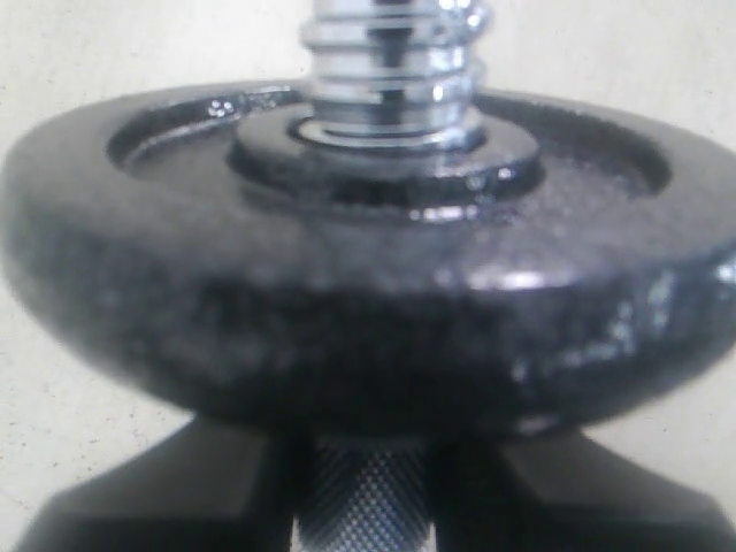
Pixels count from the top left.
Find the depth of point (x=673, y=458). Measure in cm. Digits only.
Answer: 20.8
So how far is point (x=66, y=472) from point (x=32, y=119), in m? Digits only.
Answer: 0.113
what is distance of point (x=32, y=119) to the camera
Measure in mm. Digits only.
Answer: 184
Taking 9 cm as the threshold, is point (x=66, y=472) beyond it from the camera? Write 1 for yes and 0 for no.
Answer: 1
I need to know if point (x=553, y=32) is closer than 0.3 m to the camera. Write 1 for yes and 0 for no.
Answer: 1
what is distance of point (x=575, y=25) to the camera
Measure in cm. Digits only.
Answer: 21.0
